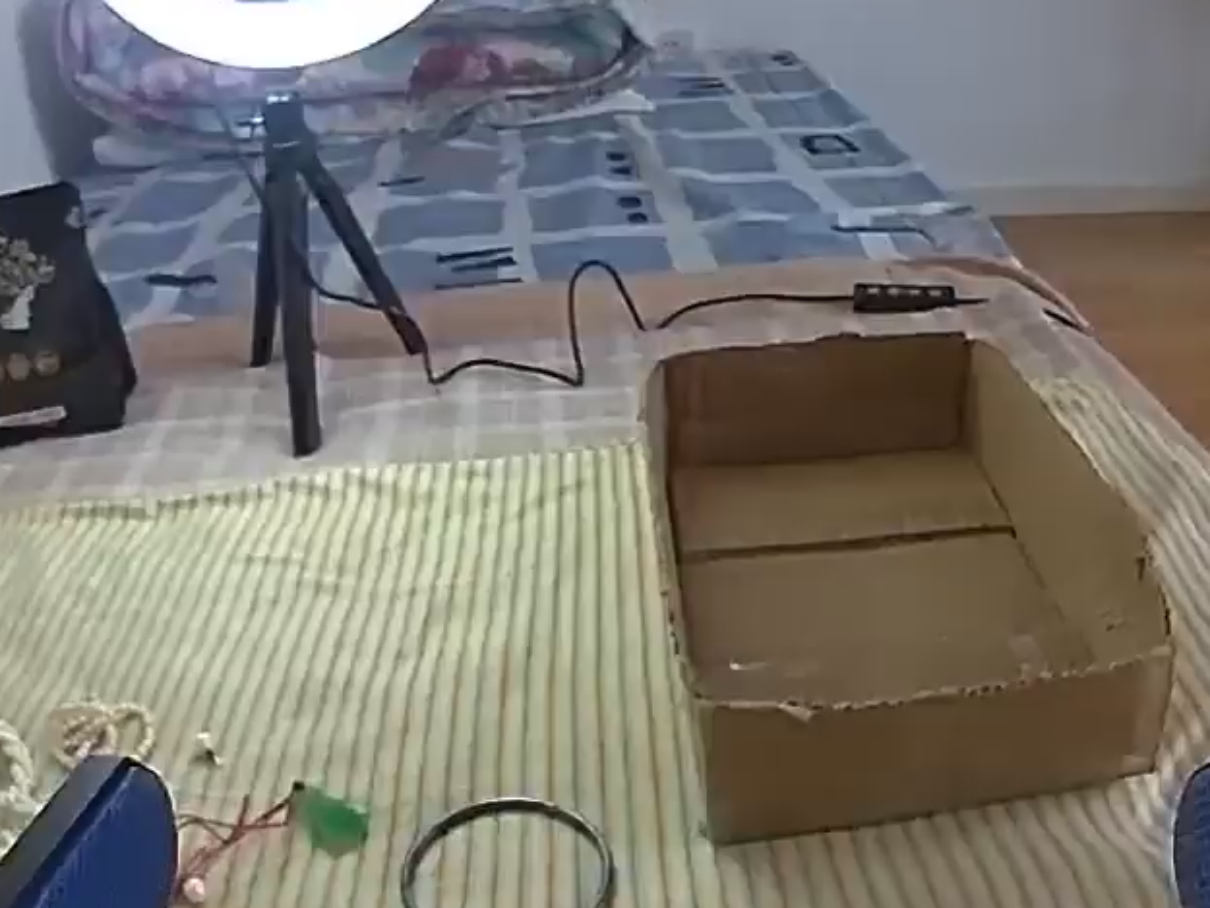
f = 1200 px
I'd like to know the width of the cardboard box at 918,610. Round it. about 19 centimeters
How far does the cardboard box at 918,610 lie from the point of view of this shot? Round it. about 47 centimeters
